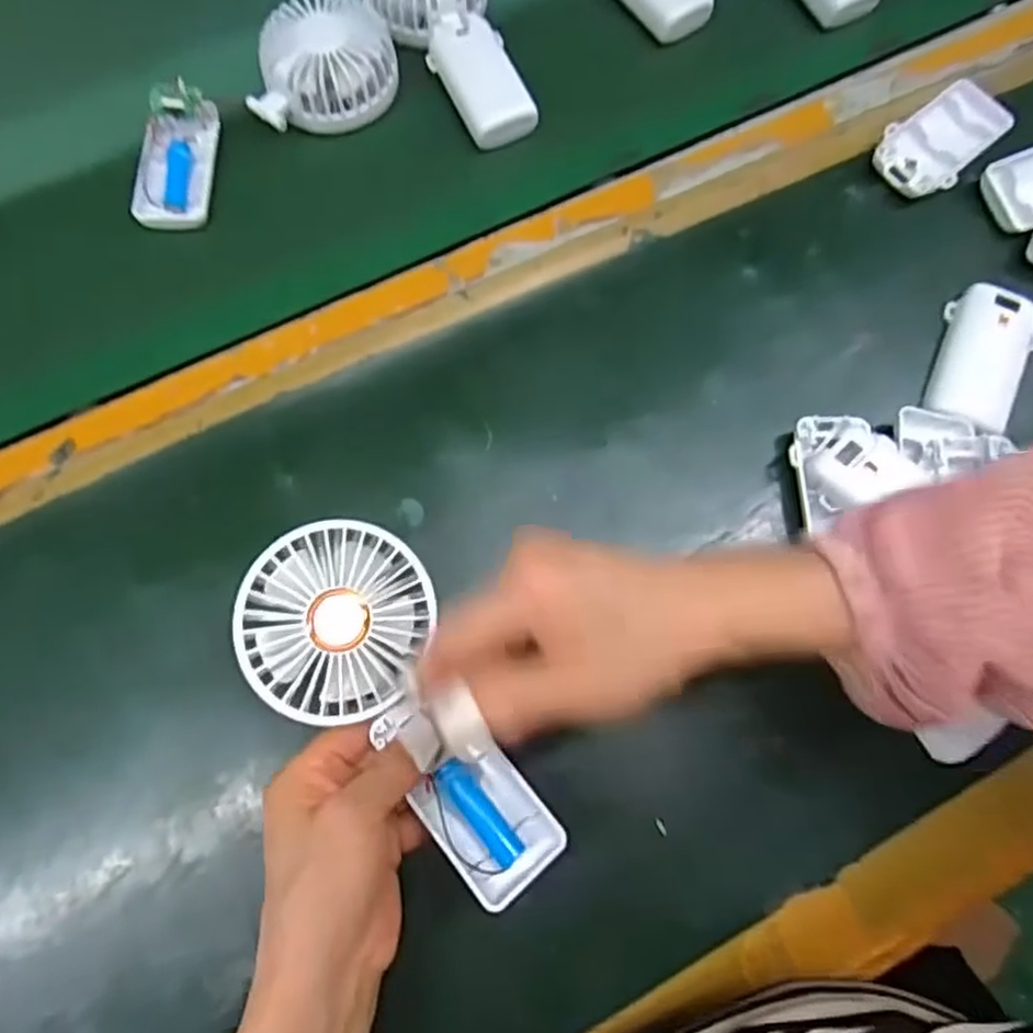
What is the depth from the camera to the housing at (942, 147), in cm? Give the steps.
Edge pixels: (889, 186), (986, 91)
Physical size across the view ≈ 8.7 cm
Apparent size = √((986 − 889)² + (186 − 91)²) = 136 px
Focal length ≈ 760 px
Depth = focal length × physical size ÷ apparent size = 760 × 8.7 ÷ 136 = 48.6 cm
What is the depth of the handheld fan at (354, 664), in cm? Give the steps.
Edge pixels: (262, 550), (563, 851)
Physical size across the view ≈ 19.1 cm
Apparent size = √((563 − 262)² + (851 − 550)²) = 426 px
Depth = focal length × physical size ÷ apparent size = 760 × 19.1 ÷ 426 = 34.1 cm
